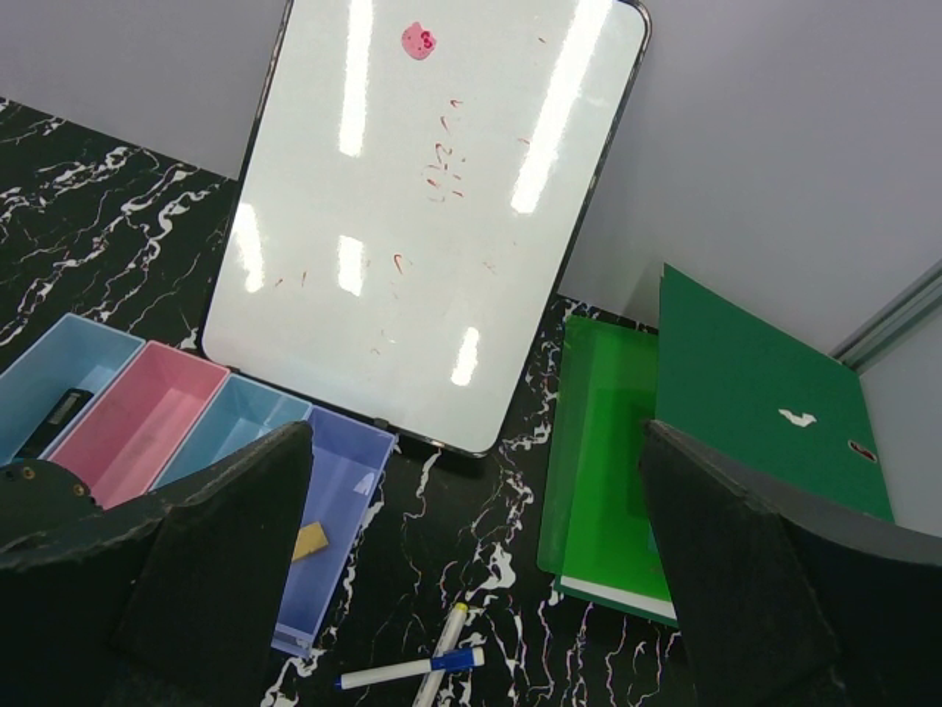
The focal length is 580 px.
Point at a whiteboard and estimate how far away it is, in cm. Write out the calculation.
Position in the image: (427, 221)
Edges: (256, 124), (574, 237)
Span in the image = sqrt((574 - 256)^2 + (237 - 124)^2) = 337 px
Physical span: about 29.4 cm
Distance = focal length * physical span / span in the image = 580 * 29.4 / 337 = 50.6 cm
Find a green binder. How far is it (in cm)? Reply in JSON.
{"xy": [736, 383], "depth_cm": 54.0}
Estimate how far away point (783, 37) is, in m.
0.464
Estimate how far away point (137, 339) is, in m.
0.474
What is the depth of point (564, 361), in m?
0.660
